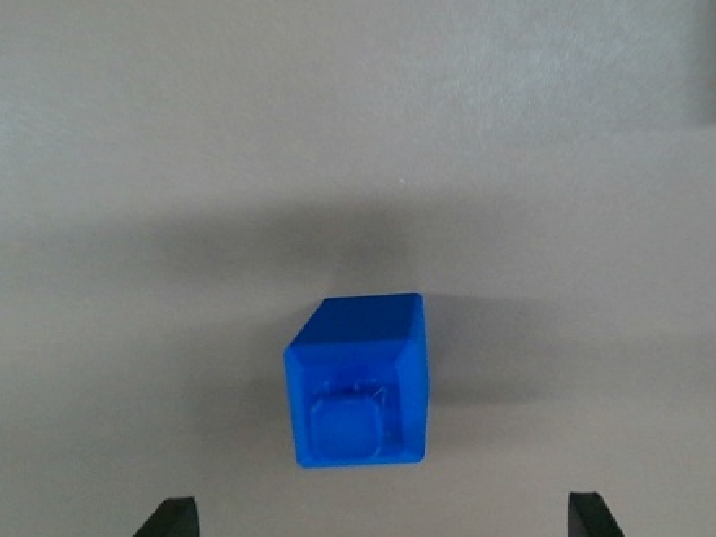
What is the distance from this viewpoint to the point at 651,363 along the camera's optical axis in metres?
0.27

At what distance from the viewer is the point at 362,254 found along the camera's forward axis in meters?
0.27

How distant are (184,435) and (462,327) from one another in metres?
0.14

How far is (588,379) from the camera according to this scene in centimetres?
27.1

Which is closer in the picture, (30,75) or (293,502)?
(30,75)

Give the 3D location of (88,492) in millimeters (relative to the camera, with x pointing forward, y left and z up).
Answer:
(315, 129, -108)

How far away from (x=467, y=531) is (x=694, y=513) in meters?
0.11

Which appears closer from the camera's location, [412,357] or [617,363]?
[412,357]

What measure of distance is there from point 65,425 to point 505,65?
0.846 feet

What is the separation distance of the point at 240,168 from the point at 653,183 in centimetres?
17.5

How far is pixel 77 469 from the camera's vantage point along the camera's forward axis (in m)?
0.31

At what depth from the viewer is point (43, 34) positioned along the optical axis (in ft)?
0.90

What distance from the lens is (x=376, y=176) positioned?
267 mm

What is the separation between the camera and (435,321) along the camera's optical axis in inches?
10.84

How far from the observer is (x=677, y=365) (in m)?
0.26

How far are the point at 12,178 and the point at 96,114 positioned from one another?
0.158 feet

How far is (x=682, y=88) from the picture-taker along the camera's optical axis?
0.24 meters

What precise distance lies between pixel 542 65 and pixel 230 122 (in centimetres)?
13.1

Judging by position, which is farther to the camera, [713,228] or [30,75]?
[30,75]

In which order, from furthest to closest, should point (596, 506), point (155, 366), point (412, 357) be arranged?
point (155, 366), point (412, 357), point (596, 506)

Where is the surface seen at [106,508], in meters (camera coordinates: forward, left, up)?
(0.316, 0.121, -0.116)

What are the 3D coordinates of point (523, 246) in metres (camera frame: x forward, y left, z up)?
(0.264, -0.071, 0.009)

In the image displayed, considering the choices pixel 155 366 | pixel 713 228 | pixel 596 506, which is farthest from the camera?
pixel 155 366
